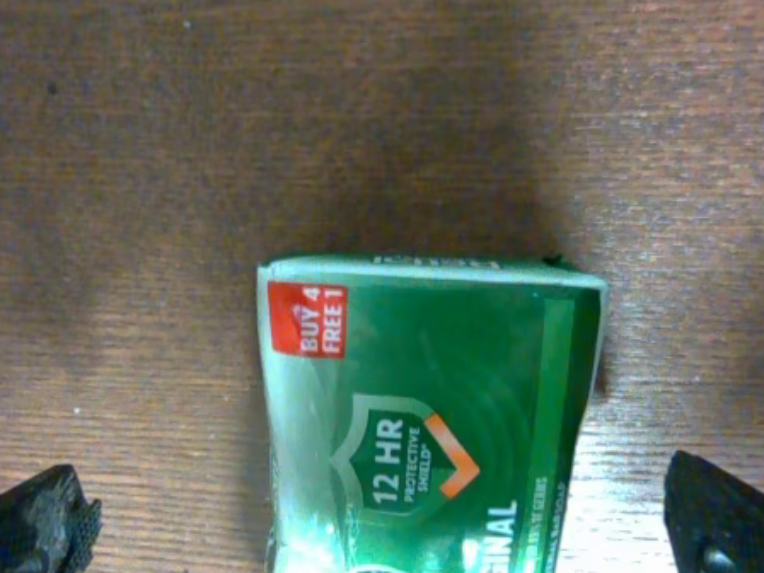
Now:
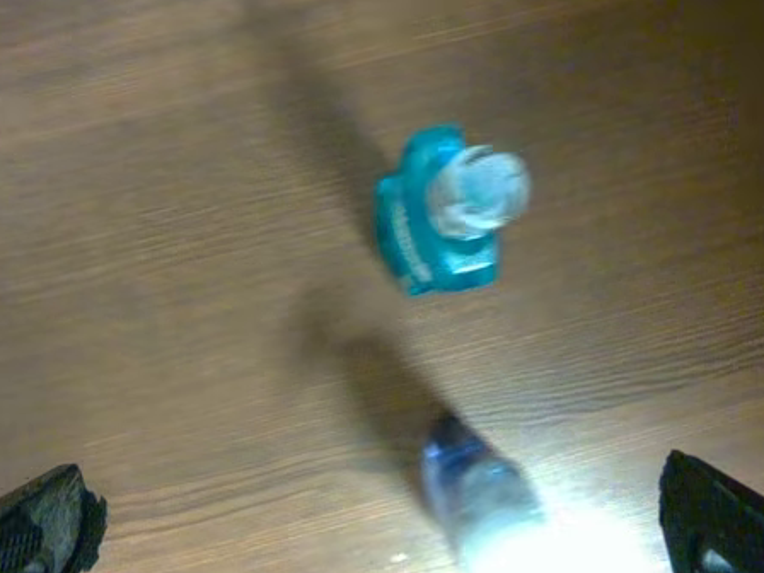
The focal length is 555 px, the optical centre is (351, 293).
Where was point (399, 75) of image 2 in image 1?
out of view
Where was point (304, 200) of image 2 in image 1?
out of view
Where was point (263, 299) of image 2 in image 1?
[644, 198]
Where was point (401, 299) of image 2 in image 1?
out of view
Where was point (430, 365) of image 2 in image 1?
out of view
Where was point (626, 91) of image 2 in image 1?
out of view
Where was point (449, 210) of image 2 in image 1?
out of view
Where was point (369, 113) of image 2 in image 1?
out of view
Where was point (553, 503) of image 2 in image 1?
out of view
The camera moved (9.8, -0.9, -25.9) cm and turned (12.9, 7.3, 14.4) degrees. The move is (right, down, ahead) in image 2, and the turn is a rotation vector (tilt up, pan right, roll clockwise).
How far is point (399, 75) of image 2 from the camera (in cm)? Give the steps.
Same point in image 1: out of view, so can't triangulate
Depth by eye ≈ 38.2 cm
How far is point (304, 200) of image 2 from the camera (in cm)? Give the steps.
Same point in image 1: out of view, so can't triangulate
Depth by eye ≈ 37.6 cm
